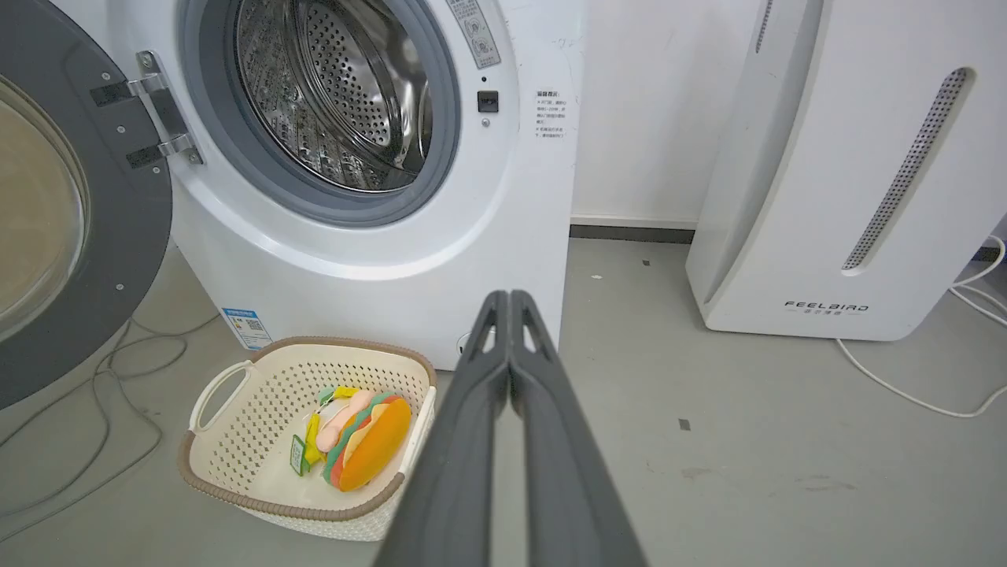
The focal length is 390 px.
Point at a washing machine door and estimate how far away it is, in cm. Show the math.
Pixel: (119, 229)
Endpoints: (86, 32), (86, 360)
Size in pixels = 360 - 32 = 328 px
Actual size ≈ 37.9 cm
Distance = focal length * actual size / size in pixels = 390 * 37.9 / 328 = 45.1 cm
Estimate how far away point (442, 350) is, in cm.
65.7
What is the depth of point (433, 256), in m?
0.552
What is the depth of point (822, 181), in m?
0.538
